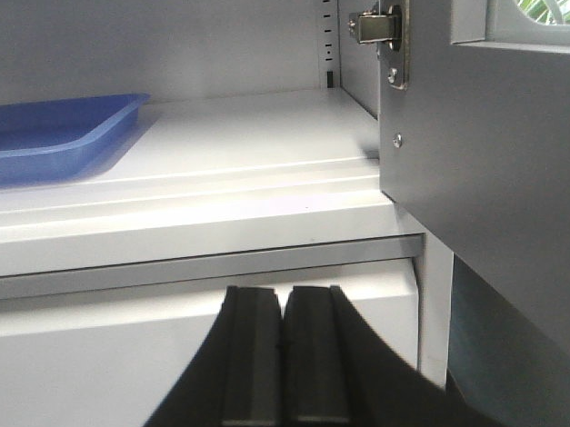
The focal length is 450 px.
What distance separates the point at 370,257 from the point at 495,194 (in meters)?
0.14

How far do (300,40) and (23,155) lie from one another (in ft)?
1.45

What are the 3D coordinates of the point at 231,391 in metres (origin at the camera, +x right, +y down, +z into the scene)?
(-0.009, 0.031, 0.078)

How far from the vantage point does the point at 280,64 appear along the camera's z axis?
67.0 cm

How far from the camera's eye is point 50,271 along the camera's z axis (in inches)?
11.56

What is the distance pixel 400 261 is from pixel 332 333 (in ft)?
0.76

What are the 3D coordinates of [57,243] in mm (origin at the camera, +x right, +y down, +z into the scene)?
(-141, 18, 282)

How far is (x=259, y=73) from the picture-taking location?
26.46 inches

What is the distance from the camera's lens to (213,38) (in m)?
0.65

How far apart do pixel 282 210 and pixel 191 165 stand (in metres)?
0.12

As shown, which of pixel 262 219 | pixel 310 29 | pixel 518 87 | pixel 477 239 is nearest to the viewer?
pixel 518 87

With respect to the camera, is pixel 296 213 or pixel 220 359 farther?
pixel 296 213

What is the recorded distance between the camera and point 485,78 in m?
0.17

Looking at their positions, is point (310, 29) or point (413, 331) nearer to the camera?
point (413, 331)

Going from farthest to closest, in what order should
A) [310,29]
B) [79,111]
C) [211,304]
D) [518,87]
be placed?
[310,29]
[79,111]
[211,304]
[518,87]

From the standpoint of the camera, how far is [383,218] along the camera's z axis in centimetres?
29.0

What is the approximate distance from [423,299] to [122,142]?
0.33 meters

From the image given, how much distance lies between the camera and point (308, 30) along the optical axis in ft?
2.13

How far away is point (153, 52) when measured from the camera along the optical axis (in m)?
0.65

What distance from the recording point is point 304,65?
2.199 ft

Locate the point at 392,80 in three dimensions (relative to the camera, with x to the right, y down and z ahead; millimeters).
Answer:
(61, -76, 253)

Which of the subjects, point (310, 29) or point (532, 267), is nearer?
point (532, 267)

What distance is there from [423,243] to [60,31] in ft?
1.95
